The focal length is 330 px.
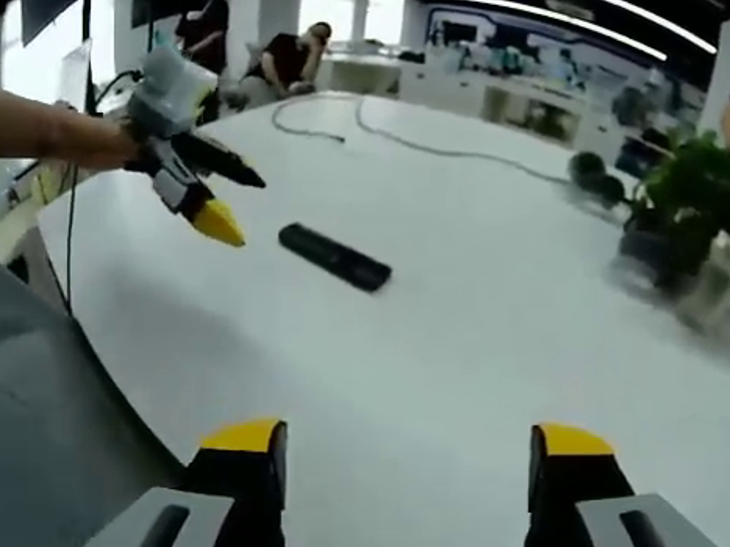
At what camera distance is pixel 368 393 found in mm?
255

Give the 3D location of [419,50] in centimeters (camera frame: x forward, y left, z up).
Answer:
(297.7, -52.8, 243.1)

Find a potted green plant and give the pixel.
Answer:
(708, 199)

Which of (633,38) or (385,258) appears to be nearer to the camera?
(385,258)

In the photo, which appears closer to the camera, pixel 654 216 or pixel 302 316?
pixel 302 316

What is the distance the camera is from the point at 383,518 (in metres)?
0.178

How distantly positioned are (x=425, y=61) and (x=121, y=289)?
10.170ft

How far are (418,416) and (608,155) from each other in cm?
263.8

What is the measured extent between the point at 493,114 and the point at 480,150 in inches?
92.11

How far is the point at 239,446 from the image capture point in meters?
0.088

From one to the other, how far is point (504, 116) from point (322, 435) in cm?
354.8

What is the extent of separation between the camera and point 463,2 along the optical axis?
12.862 feet

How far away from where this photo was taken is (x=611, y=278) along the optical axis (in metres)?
0.376

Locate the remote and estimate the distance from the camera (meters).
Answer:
[335,257], 0.368 meters

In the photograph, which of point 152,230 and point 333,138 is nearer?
point 152,230

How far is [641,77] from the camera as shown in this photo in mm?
3050

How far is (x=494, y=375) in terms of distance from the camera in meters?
0.267

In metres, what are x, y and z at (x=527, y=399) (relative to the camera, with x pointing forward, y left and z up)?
(0.246, -0.137, -0.111)

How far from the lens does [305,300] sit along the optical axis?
33.0cm

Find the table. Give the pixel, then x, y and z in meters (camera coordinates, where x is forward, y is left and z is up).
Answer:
(529, 316), at (0.321, -0.174, -0.048)
